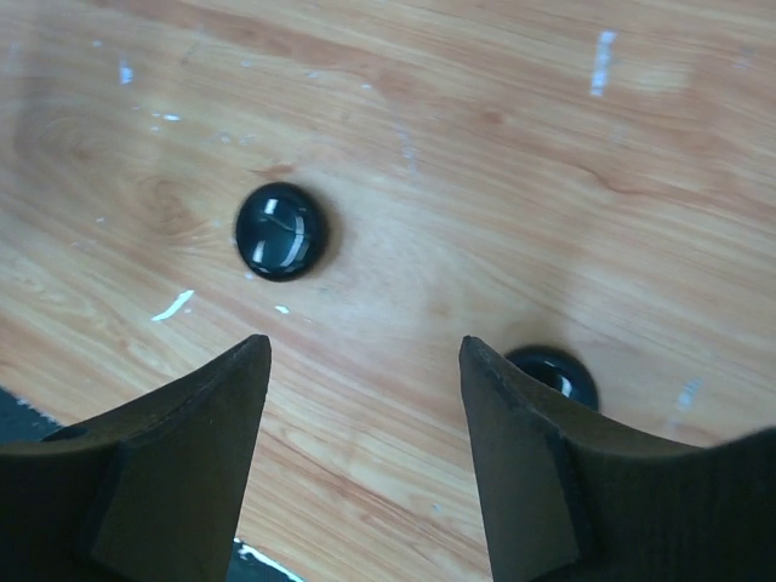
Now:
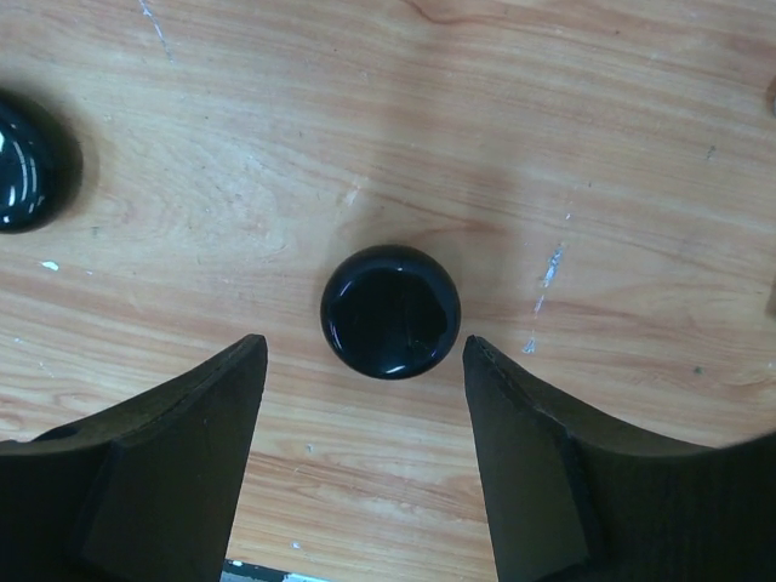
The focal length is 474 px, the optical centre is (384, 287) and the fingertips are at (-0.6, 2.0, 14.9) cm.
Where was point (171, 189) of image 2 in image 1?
[387, 272]
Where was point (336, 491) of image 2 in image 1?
[449, 558]
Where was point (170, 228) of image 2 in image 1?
[377, 300]
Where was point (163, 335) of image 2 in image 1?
[346, 380]
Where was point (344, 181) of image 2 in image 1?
[522, 291]
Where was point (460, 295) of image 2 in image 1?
[603, 398]
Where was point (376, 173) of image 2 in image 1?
[548, 290]
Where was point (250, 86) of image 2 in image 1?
[467, 212]
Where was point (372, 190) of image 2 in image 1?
[542, 302]
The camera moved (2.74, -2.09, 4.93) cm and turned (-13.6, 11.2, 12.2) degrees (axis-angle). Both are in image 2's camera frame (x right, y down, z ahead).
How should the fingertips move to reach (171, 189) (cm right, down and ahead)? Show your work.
Match in image 1: (387, 272)
Lens distortion: small
Corrected for the turn = (387, 272) rotated by (13.6, -11.2, -12.2) degrees = (276, 165)
Disparity in x = 276 − 171 = 105 px
Pixels from centre = 276 − 384 = -108 px
Depth = (focal length × move right − pixels from centre × move ahead) ÷ disparity = (474 × 2.74 − (-108) × 4.93) ÷ 105 = (1298.76 − (-532.44)) ÷ 105 = 1831.2 ÷ 105 = 17.4 cm
Right of the camera = (x − centre x) × depth ÷ focal length = (171 − 384) × 17.4 ÷ 474 = -7.8 cm
Down from the camera = (y − centre y) × depth ÷ focal length = (189 − 287) × 17.4 ÷ 474 = -3.6 cm
Offset = (right, down, depth) − fingertips = (-7.8, -3.6, 17.4) − (-0.6, 2.0, 14.9) = (-7.2, -5.6, 2.5) cm
Between the fingers? no
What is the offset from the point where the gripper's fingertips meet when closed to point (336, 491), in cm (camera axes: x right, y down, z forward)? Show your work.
Match in image 1: (449, 558)
Lens distortion: small
Corrected for the turn = (449, 558) rotated by (13.6, -11.2, -12.2) degrees = (393, 414)
Disparity in y = 414 − 491 = -77 px
Pixels from centre = 414 − 287 = 127 px
Depth = (focal length × move down − pixels from centre × move ahead) ÷ disparity = (474 × (-2.09) − 127 × 4.93) ÷ (-77) = (-990.66 − 626.11) ÷ (-77) = -1616.77 ÷ (-77) = 21.0 cm
Right of the camera = (x − centre x) × depth ÷ focal length = (336 − 384) × 21.0 ÷ 474 = -2.1 cm
Down from the camera = (y − centre y) × depth ÷ focal length = (491 − 287) × 21.0 ÷ 474 = 9.0 cm
Offset = (right, down, depth) − fingertips = (-2.1, 9.0, 21.0) − (-0.6, 2.0, 14.9) = (-1.5, 7.0, 6.1) cm
Between the fingers? no
